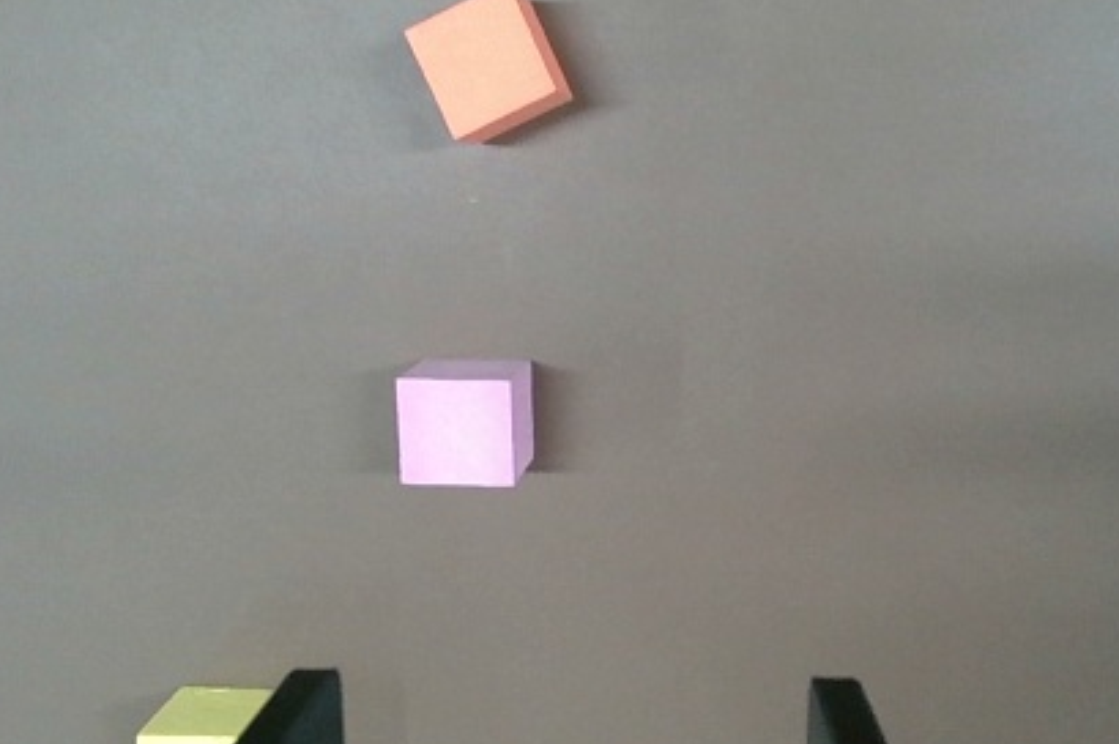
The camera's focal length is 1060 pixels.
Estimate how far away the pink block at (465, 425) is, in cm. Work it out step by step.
True span: about 6.7 cm
Endpoints: (465, 362), (465, 485)
Span in the image = 485 - 362 = 123 px
Distance = focal length * true span / span in the image = 1060 * 6.7 / 123 = 57.7 cm
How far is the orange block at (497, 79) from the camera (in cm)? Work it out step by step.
True span: about 6.6 cm
Endpoints: (461, 4), (519, 125)
Span in the image = sqrt((519 - 461)^2 + (125 - 4)^2) = 134 px
Distance = focal length * true span / span in the image = 1060 * 6.6 / 134 = 52.2 cm
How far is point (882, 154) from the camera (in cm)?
59.0
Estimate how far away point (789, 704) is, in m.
0.652
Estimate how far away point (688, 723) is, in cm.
65.8
